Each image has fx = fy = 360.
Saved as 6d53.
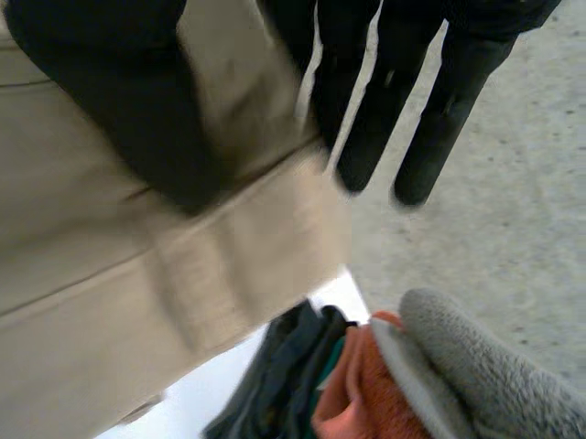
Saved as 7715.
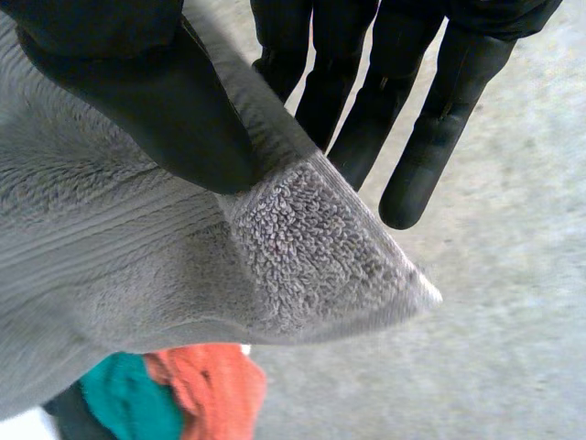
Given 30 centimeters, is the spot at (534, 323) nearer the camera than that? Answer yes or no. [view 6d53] No.
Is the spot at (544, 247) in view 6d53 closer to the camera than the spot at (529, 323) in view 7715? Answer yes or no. Yes.
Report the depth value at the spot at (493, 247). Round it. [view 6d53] 54 centimeters.
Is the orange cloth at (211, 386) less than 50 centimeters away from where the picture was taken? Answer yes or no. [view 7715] Yes.
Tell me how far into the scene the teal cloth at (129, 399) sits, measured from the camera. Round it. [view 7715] 34 centimeters.
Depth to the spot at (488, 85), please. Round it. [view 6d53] 49 centimeters.
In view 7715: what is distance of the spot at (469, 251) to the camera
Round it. 69 centimeters.
